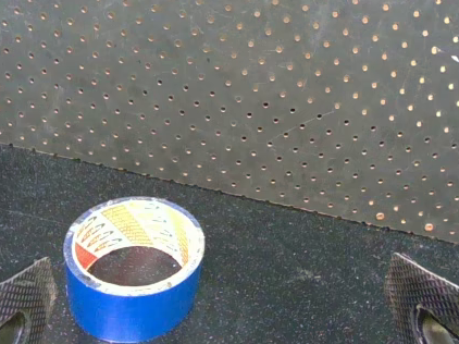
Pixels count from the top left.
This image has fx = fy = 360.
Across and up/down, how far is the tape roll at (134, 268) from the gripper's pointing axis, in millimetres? The gripper should go 71 millimetres left and 139 millimetres down.
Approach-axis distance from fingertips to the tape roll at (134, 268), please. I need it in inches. Around 5.0 inches to go.
